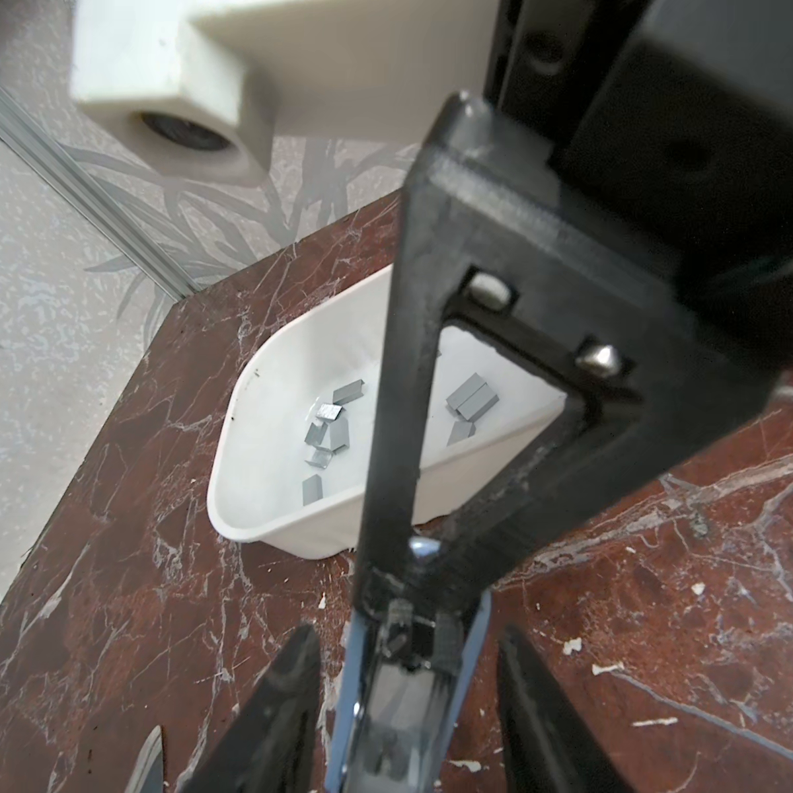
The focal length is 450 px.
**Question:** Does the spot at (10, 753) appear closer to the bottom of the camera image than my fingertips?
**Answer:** Yes.

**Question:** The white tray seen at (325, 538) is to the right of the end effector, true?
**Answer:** no

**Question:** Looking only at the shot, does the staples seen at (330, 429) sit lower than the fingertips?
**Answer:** No.

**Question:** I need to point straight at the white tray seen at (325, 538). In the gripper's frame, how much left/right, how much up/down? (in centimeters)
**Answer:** The sideways and vertical offset from the gripper's axis to the white tray seen at (325, 538) is 4.3 cm left and 9.0 cm down.

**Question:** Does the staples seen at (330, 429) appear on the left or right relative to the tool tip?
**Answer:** With the gripper as reference, the staples seen at (330, 429) sit to the left.

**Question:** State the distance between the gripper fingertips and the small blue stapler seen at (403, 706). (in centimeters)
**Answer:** The separation between the fingertips and the small blue stapler seen at (403, 706) measures 1.1 cm.

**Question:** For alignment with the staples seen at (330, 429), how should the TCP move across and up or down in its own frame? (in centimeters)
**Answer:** In the gripper's own frame, pointing the fingers straight at the staples seen at (330, 429) calls for a shift of 5.5 cm left and 8.7 cm down.

